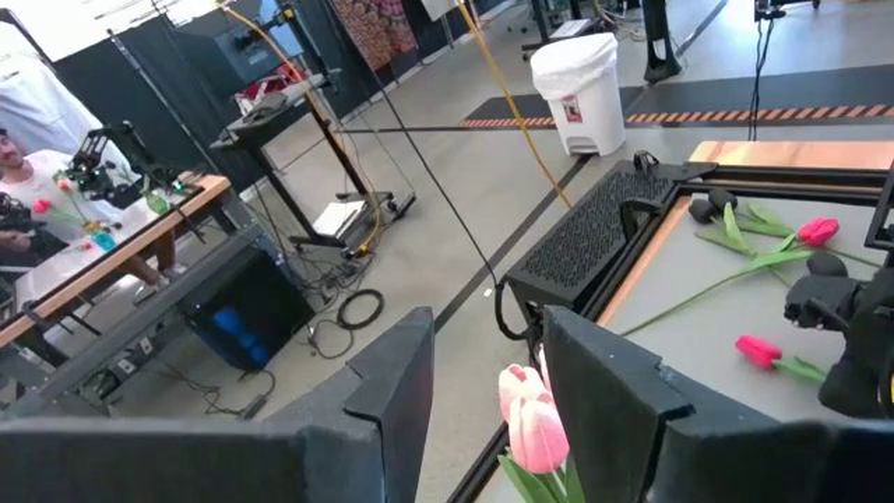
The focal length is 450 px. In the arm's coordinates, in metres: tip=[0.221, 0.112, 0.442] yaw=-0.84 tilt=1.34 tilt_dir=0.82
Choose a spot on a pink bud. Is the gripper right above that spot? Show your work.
Pink bud: at (538, 442)
Going straight down, the gripper lands: below the picture
Gap right in the picture ≈ -0.018 m
Gap up in the picture ≈ 0.066 m
Picture right, in the arm's axes = (cos(yaw), sin(yaw)) = (cos(-0.84), sin(-0.84)) = (0.667, -0.745)
Picture up, in the arm's axes = (-sin(yaw), cos(yaw)) = (0.745, 0.667)
Move = gap right · picture right + gap up · picture up = -0.018 · (0.667, -0.745) + 0.066 · (0.745, 0.667) = (0.037, 0.057) m
Target = tip + move = (0.221, 0.112) + (0.037, 0.057) = (0.258, 0.169) m
Length of the move = √(0.037² + 0.057²) = 0.068 m
Lined up (within 0.02 m)? 0.068 ≥ 0.02, so no
